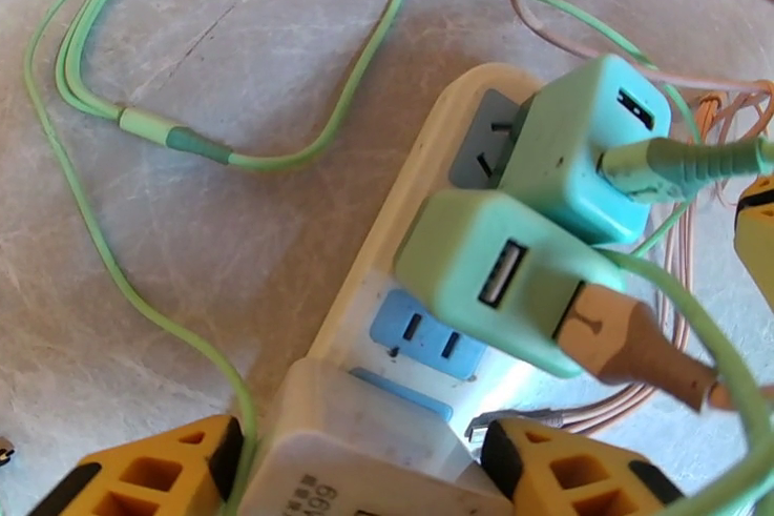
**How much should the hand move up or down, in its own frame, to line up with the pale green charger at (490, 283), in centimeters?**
up by 3.5

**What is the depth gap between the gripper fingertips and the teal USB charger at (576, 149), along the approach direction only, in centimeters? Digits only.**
2.0

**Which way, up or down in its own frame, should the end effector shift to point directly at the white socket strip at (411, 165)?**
up

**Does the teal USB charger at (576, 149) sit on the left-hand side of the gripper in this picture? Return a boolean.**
false

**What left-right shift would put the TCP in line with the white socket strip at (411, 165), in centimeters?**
right by 1.3

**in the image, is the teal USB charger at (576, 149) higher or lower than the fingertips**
higher

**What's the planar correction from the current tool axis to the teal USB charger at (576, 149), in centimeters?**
right by 4.1 and up by 5.9

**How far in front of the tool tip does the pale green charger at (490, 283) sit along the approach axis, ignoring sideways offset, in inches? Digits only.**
0.3

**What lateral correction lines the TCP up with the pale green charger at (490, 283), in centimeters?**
right by 2.3

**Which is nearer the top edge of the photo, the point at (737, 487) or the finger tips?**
the finger tips

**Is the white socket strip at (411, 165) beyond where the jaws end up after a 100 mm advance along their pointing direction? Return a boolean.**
false

